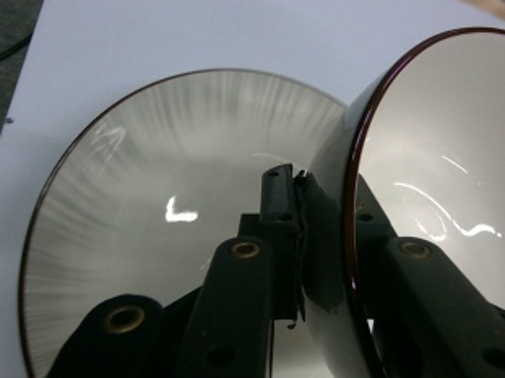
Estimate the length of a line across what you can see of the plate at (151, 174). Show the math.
Physical size ≈ 14.1 cm
Edges: (26, 332), (264, 75)
Apparent size = √((264 - 26)² + (332 - 75)²) = 350 px
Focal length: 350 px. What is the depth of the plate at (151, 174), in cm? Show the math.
Distance from the camera = focal length × physical size / apparent size = 350 × 14.1 / 350 = 14.1 cm
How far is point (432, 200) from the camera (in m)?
0.171
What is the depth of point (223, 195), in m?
0.169
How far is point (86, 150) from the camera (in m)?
0.132
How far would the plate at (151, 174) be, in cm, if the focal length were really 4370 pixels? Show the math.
Distance from the camera = focal length × physical size / apparent size = 4370 × 14.1 / 350 = 176.0 cm
